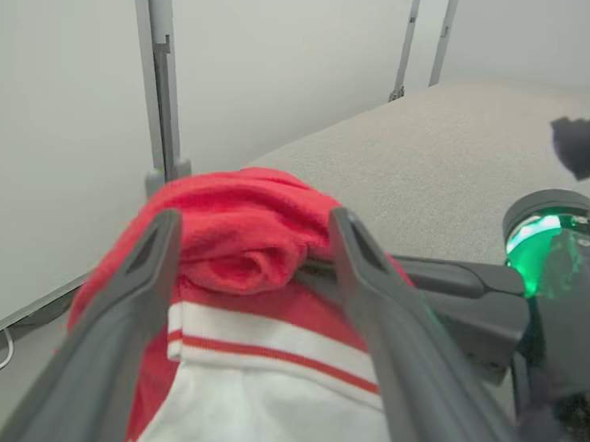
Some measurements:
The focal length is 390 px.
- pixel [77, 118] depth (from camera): 24.2 inches
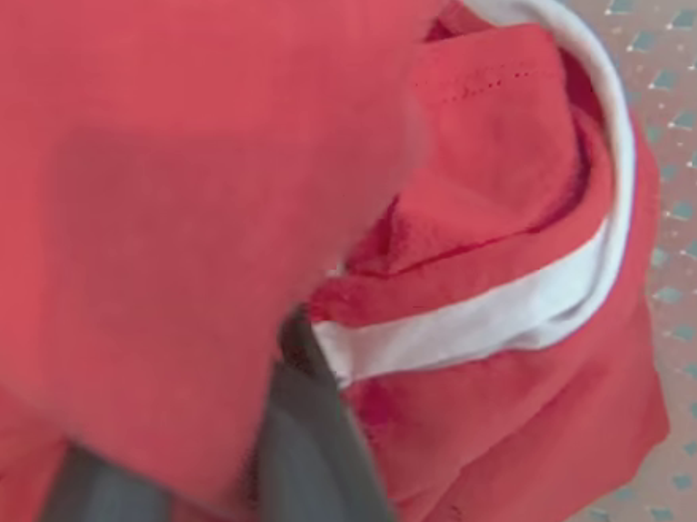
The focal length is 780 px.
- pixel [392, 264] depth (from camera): 6.8 inches
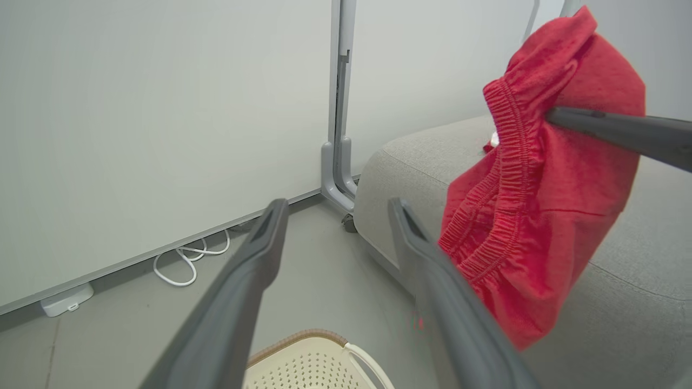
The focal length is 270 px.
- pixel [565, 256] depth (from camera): 6.2 inches
